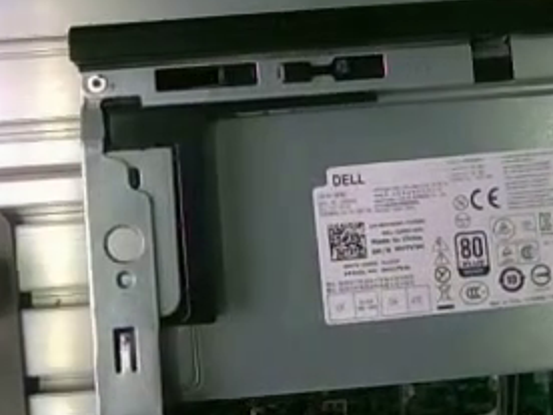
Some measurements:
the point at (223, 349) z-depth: 21.7 centimeters
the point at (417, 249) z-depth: 21.9 centimeters
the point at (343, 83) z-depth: 20.8 centimeters
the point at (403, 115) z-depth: 21.7 centimeters
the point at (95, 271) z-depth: 20.0 centimeters
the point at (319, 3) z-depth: 37.3 centimeters
